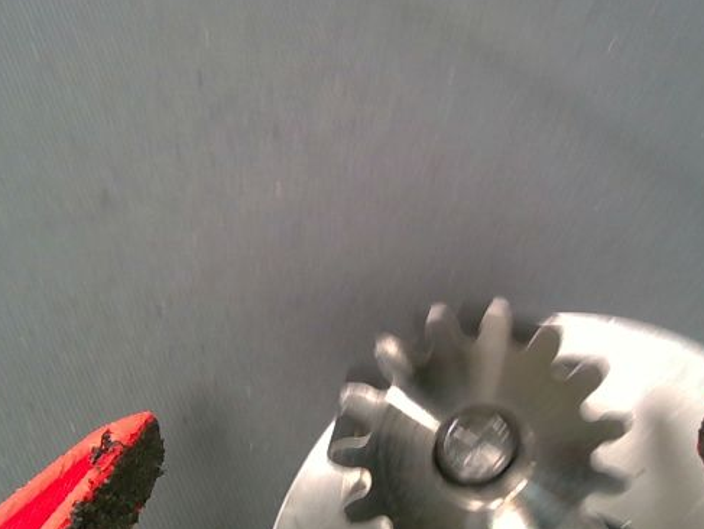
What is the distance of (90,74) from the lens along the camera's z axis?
129mm

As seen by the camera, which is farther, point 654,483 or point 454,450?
point 654,483

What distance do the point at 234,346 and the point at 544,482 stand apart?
0.232 feet

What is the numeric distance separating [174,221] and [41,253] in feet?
0.097

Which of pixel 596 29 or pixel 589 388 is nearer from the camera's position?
pixel 589 388

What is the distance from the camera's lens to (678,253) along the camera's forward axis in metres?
0.126

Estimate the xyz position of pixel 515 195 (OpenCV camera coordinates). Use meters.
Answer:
(0.038, -0.016, 0.127)

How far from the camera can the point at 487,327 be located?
89 mm

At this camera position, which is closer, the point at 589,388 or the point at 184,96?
the point at 589,388

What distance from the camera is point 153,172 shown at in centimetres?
12.8

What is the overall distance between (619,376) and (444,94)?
0.075 metres

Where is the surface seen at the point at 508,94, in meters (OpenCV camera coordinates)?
(0.037, -0.040, 0.129)

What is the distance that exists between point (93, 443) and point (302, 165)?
0.236 feet

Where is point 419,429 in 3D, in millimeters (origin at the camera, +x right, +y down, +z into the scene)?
(11, 26, 87)

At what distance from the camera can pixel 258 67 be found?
0.425 feet

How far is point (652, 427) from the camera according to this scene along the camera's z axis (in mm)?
117

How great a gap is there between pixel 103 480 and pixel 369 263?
6.9 centimetres

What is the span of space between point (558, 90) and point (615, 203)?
0.030 m

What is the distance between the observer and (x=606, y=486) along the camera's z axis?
0.086 m

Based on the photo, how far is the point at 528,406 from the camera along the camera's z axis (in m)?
0.087

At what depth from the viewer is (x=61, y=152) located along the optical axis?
12.8cm
